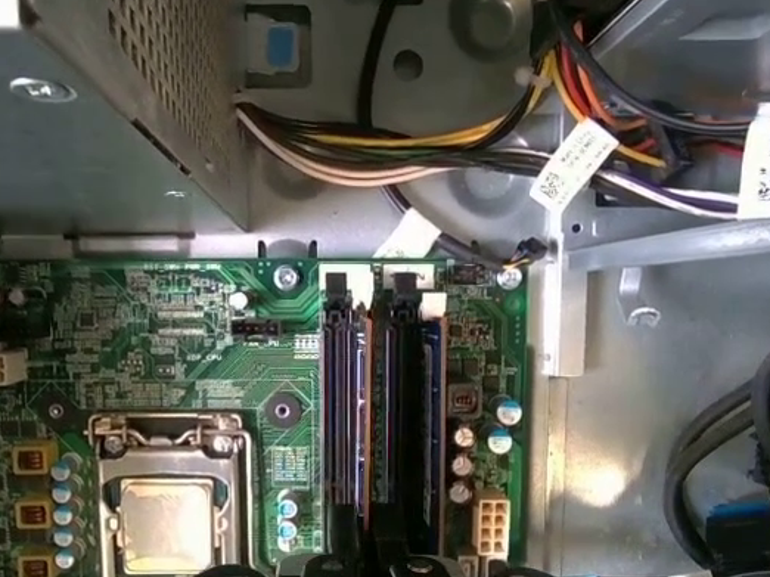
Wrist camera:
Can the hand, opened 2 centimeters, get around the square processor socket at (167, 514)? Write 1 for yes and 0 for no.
0
